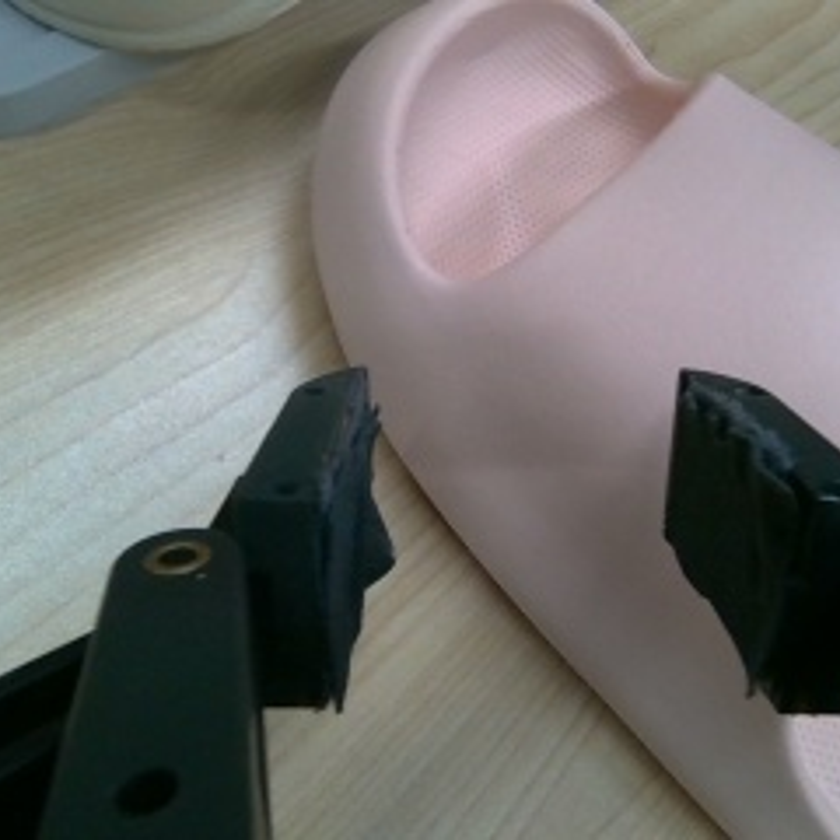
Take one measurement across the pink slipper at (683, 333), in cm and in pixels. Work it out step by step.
Real size ~ 10.7 cm
Edges: (518, 602), (806, 134)
Apparent size = sqrt((806 - 518)**2 + (602 - 134)**2) = 550 px
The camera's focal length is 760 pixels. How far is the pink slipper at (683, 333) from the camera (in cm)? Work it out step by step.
Distance from the camera = focal length * real size / apparent size = 760 * 10.7 / 550 = 14.8 cm
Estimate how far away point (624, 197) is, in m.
0.137
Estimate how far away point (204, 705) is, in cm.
5.5
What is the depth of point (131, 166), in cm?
16.1
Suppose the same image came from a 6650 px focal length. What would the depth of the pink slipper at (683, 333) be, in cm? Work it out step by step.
Distance from the camera = focal length * real size / apparent size = 6650 * 10.7 / 550 = 129.4 cm
